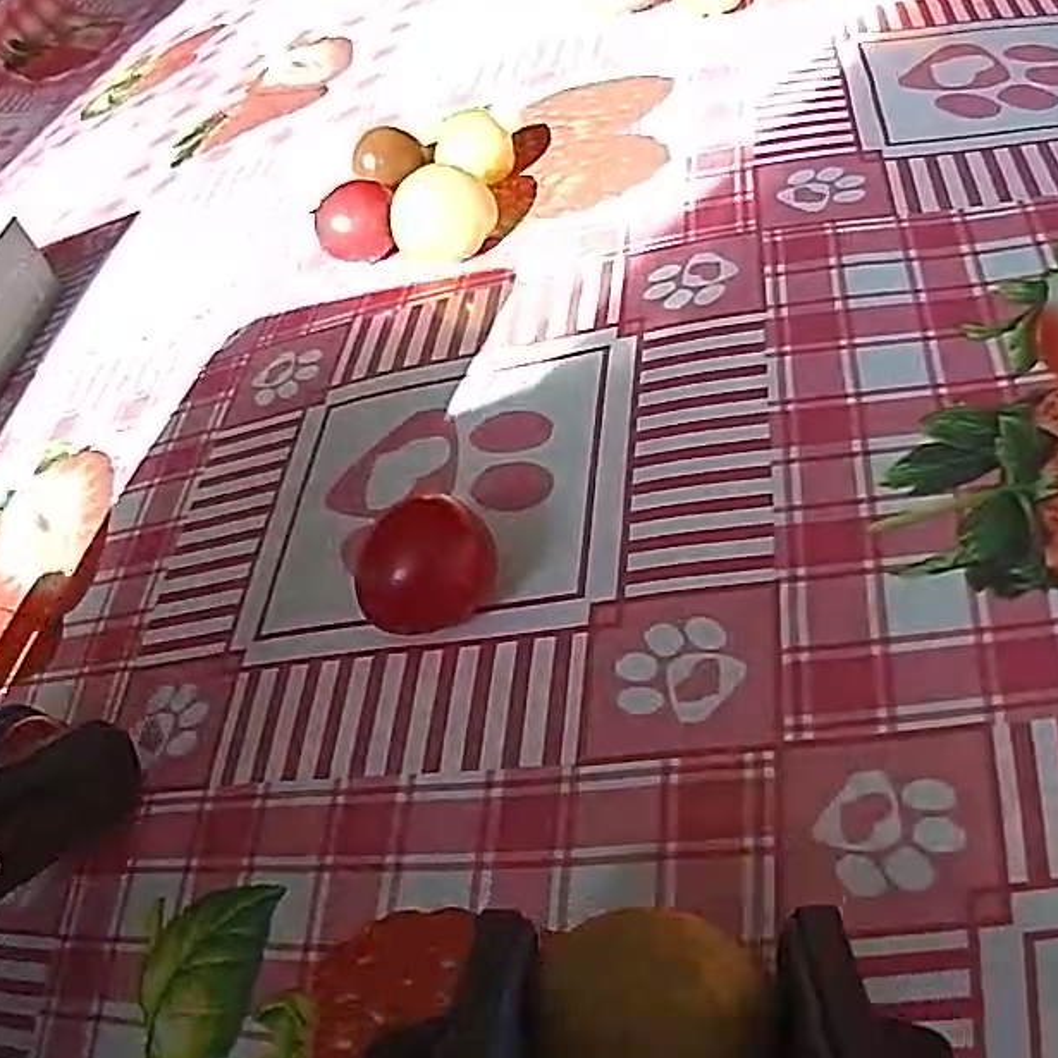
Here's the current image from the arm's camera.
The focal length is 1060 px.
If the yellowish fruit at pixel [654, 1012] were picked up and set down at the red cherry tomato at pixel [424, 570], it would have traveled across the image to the left.
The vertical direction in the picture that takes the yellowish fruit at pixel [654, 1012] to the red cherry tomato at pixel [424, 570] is up.
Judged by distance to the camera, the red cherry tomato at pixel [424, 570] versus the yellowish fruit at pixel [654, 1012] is farther.
